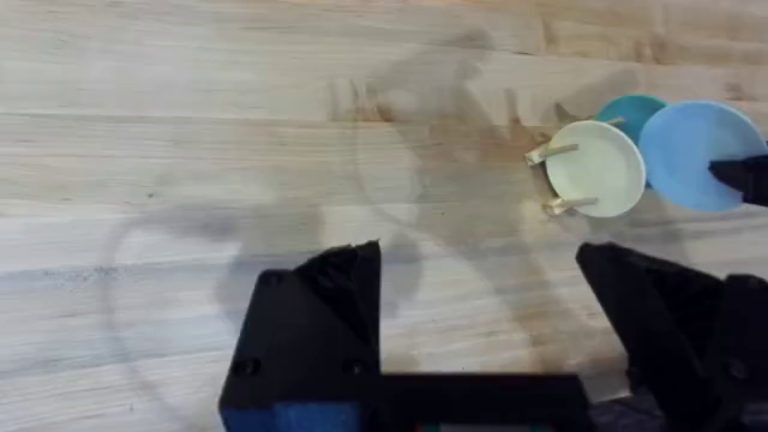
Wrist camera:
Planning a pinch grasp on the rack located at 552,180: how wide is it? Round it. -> Roughly 11 cm.
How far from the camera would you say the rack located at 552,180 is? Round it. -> It's about 54 cm away.
